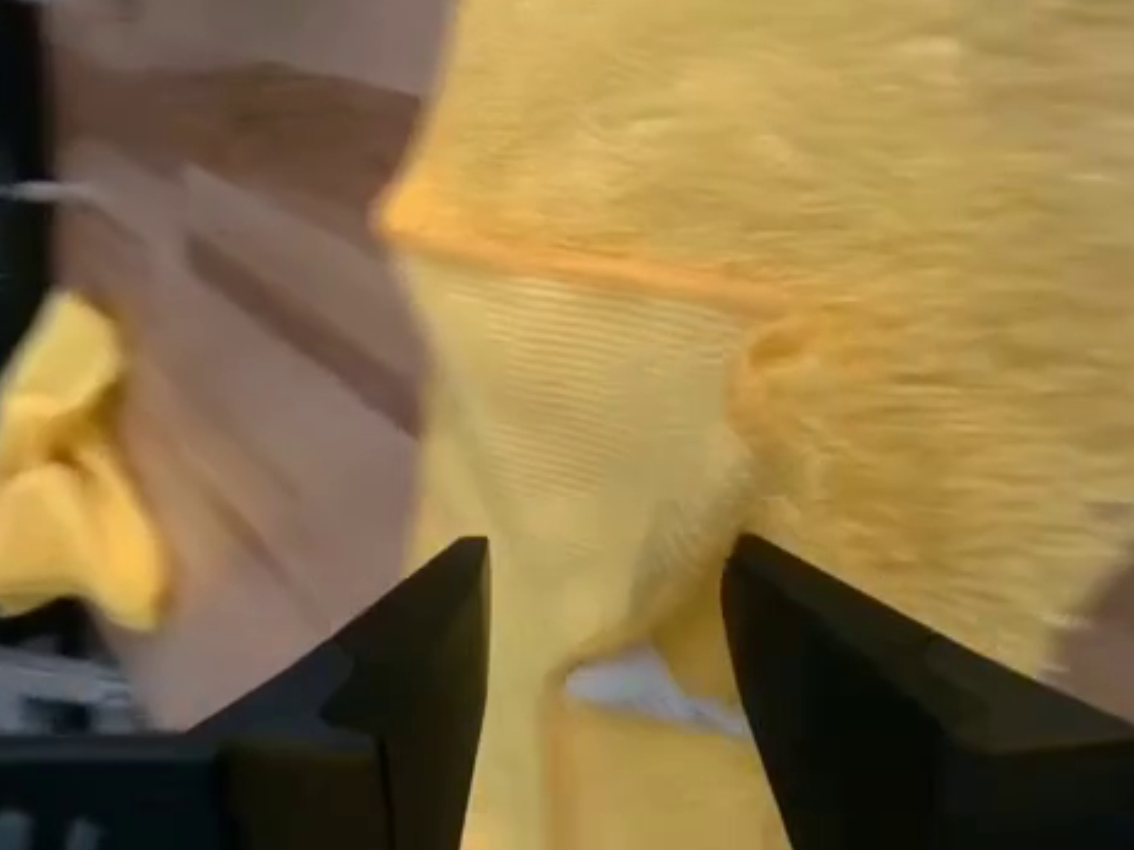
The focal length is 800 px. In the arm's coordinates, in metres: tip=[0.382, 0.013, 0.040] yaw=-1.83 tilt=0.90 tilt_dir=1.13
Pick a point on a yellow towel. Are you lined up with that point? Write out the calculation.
Yellow towel: pixel (45, 537)
Where the gripper would land if lowered straight down: (796, 510)
Error right in the image ~ -0.390 m
Error up in the image ~ -0.099 m
Image right, in the arm's axes = (cos(yaw), sin(yaw)) = (cos(-1.83), sin(-1.83)) = (-0.256, -0.967)
Image up, in the arm's axes = (-sin(yaw), cos(yaw)) = (0.967, -0.256)
Move = error right * image right + error up * image up = -0.390 * (-0.256, -0.967) + (-0.099) * (0.967, -0.256) = (0.004, 0.402) m
Target = tip + move = (0.382, 0.013) + (0.004, 0.402) = (0.386, 0.415) m
Distance to move = sqrt(0.004**2 + 0.402**2) = 0.402 m
Lined up (within 0.02 m)? 0.402 >= 0.02, so no
